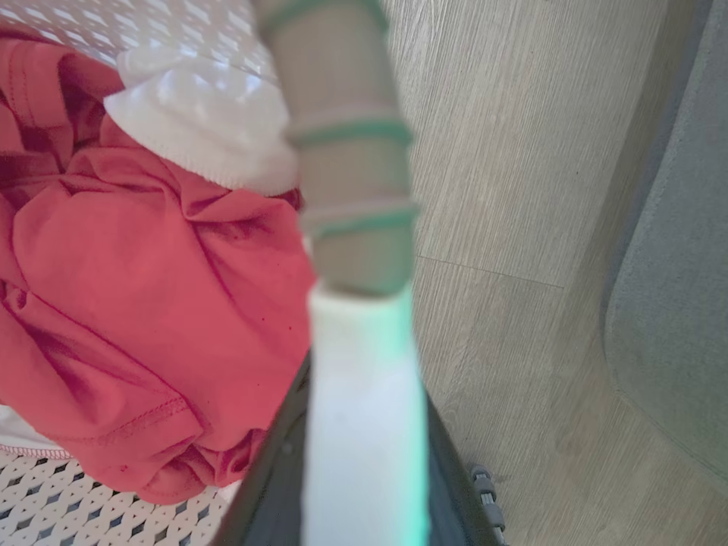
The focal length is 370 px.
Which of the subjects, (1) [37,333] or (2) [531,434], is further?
(2) [531,434]

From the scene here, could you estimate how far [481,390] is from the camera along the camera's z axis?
1.425 feet

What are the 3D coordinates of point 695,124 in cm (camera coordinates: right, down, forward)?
(21.4, -9.6, 24.1)

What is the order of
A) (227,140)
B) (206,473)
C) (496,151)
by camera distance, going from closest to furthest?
1. (227,140)
2. (206,473)
3. (496,151)

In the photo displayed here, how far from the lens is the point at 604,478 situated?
0.439 m

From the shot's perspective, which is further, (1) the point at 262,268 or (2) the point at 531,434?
(2) the point at 531,434

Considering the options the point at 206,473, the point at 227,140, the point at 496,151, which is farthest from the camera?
the point at 496,151

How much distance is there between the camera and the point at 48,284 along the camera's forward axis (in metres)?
0.175

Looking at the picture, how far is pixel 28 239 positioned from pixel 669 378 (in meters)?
0.362

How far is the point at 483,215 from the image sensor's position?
1.346 ft

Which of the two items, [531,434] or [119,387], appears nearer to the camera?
[119,387]

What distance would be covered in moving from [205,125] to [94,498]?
34.1 centimetres

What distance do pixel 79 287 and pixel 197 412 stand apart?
86mm

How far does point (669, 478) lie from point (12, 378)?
0.612 meters

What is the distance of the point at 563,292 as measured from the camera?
41.1cm

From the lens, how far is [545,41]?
0.383 metres

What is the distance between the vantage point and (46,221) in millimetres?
175

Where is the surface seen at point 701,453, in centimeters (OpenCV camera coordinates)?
(19.2, 10.3, 21.2)

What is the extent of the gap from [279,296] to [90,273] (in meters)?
0.091

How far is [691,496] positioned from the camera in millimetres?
436

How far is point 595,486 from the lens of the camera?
17.37 inches

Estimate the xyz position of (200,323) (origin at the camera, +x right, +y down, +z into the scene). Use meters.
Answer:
(-0.081, 0.025, 0.182)

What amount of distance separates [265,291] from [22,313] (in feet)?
0.382
